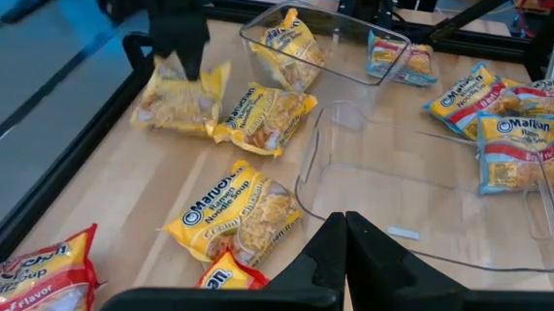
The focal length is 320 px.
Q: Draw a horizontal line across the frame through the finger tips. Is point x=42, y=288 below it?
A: Yes
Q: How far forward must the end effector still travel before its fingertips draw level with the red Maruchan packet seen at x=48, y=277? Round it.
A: 14 cm
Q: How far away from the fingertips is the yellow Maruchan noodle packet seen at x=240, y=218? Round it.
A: 27 cm
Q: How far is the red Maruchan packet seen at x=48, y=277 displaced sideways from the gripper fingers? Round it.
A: Left: 26 cm
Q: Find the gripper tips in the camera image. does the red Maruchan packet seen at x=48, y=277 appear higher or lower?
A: Lower
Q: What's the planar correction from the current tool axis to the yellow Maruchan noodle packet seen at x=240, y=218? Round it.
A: Left: 9 cm; down: 12 cm
